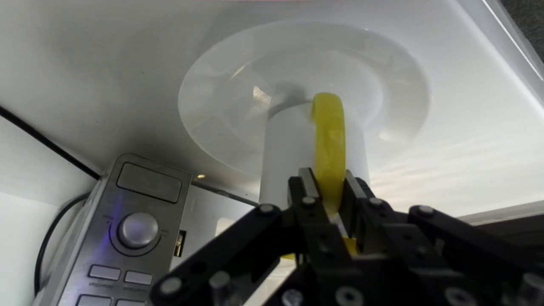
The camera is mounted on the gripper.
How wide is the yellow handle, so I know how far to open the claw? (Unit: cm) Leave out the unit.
1.6
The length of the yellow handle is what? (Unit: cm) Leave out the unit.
7.4
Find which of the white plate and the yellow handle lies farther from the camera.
white plate
